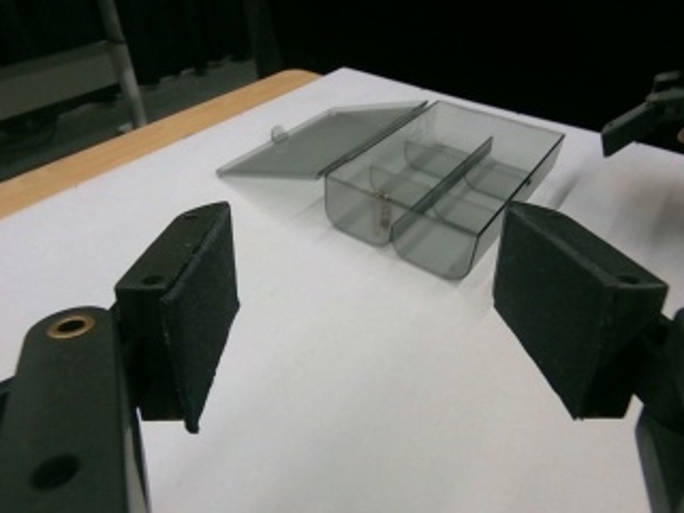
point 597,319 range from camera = 3.0 inches.
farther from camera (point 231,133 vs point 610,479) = Point 231,133.
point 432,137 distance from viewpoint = 18.7 inches.
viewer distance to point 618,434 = 9.5 inches.
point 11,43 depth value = 65.4 inches.
